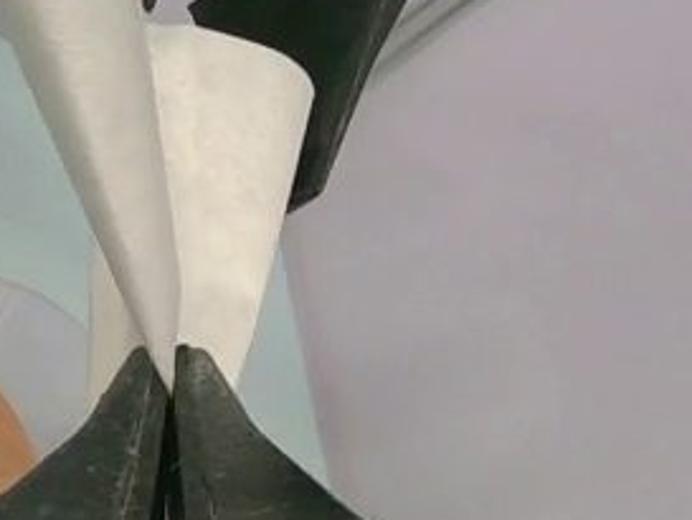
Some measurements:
Point (675, 107) sits deeper in the scene than point (211, 242), by sixty-two centimetres.
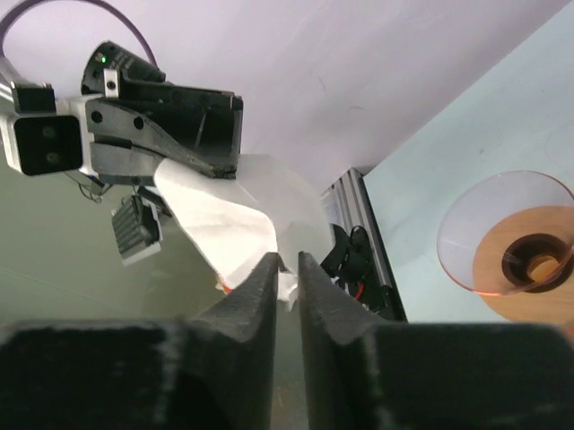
Point (249, 144) sits deeper in the scene than point (110, 49), by fifty-five centimetres.
